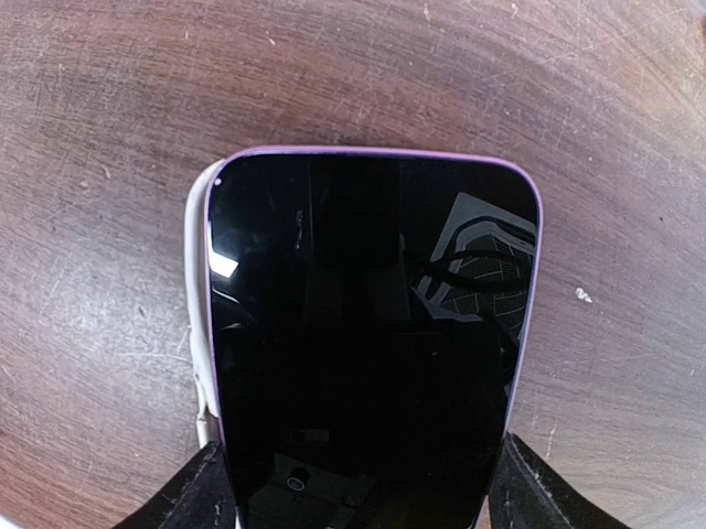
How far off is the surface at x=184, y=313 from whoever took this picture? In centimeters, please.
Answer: 9.6 centimeters
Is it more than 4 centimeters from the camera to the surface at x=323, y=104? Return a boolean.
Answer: true
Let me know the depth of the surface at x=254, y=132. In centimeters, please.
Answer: 9.5 centimeters
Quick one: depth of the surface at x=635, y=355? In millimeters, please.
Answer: 122 millimeters
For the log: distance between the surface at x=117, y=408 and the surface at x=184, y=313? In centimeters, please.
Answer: 4.2 centimeters
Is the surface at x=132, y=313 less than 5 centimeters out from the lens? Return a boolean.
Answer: false
